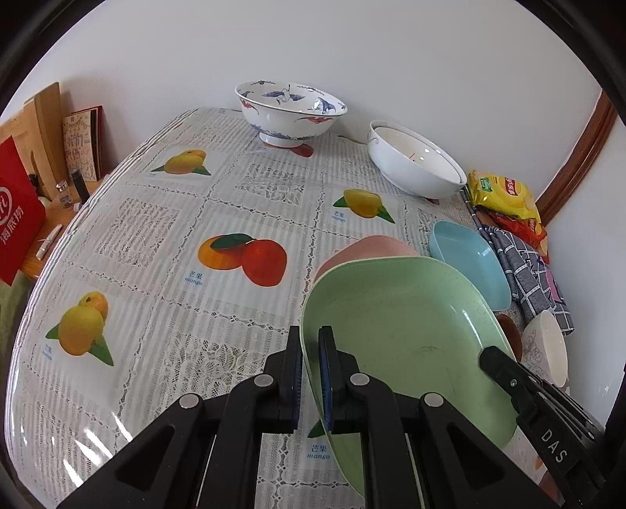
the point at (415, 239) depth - 29.9 centimetres
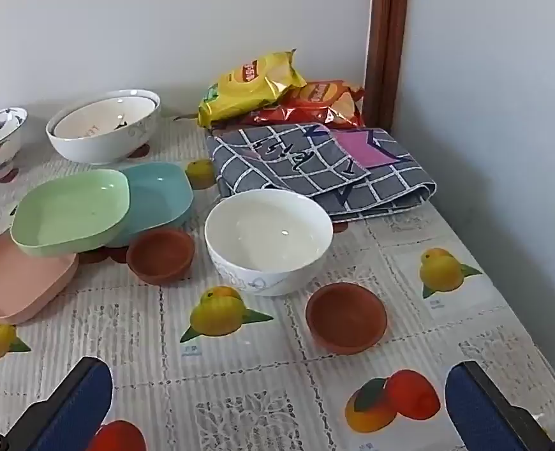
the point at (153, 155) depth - 59.4 centimetres
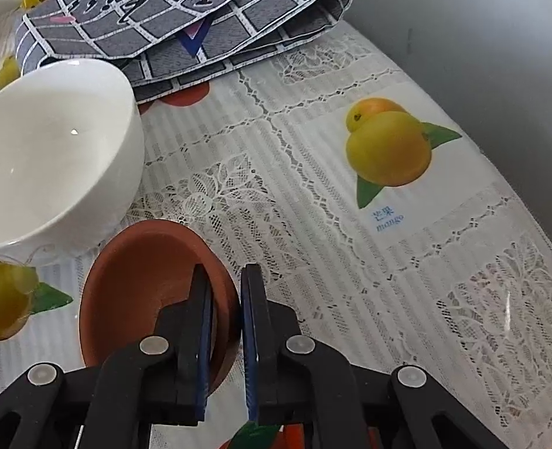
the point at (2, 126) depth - 16.6 centimetres
